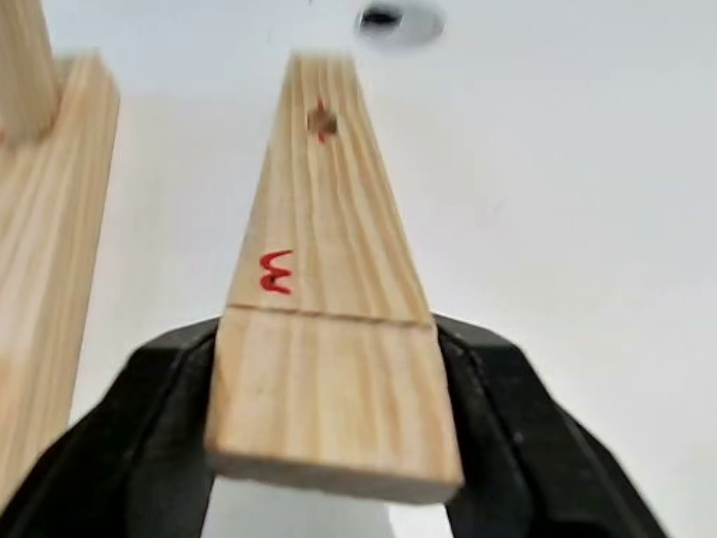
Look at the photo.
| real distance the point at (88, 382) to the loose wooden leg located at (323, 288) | 11.5 cm |
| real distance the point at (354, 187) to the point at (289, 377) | 7.3 cm |
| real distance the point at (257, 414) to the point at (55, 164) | 18.8 cm |
